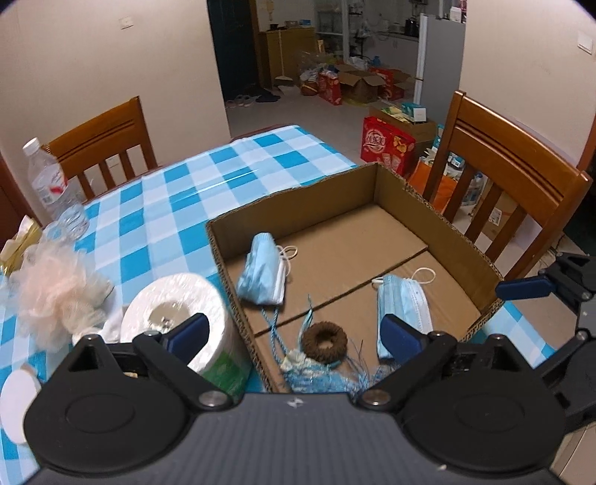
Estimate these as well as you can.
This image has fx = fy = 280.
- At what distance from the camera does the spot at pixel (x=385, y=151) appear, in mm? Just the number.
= 1674
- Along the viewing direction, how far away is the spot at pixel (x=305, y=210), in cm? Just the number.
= 36.0
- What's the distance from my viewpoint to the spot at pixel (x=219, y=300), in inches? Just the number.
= 8.4
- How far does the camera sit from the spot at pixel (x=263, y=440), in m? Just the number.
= 0.046
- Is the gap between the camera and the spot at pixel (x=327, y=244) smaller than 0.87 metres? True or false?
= True.
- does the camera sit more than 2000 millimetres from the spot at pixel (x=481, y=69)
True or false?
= False.
